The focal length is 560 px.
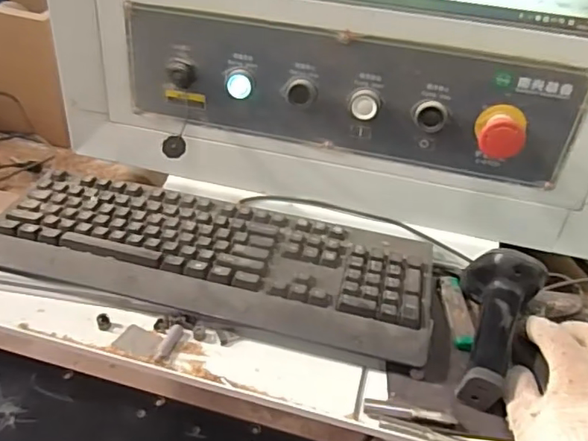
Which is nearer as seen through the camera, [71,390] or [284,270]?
[284,270]

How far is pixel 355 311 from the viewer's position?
1.686 feet

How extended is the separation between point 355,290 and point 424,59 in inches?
8.85

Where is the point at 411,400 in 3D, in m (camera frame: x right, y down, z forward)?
(0.098, 0.150, 0.474)

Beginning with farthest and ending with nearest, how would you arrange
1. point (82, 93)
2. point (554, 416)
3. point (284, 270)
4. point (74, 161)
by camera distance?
point (74, 161) → point (82, 93) → point (284, 270) → point (554, 416)

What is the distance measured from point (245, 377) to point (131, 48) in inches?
14.24

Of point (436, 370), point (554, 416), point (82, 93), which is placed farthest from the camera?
point (82, 93)

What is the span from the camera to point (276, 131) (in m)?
0.60

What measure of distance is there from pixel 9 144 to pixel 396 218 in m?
0.60

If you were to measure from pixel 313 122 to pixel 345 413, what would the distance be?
0.29 m

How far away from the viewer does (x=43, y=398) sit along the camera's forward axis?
0.68 meters

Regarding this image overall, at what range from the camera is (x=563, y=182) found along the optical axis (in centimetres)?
56.4

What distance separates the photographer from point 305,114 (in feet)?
1.90

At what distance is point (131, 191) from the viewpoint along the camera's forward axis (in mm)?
631

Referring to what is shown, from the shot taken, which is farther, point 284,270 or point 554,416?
point 284,270

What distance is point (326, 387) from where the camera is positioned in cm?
48.4

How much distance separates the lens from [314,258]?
1.866 ft

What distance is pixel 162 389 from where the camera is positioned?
701 millimetres

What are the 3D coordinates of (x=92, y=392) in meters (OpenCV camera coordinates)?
(-0.254, 0.217, 0.697)

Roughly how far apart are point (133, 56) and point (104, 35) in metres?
0.04

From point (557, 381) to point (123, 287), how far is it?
0.38 m

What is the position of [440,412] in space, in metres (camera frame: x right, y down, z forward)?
(0.118, 0.154, 0.457)
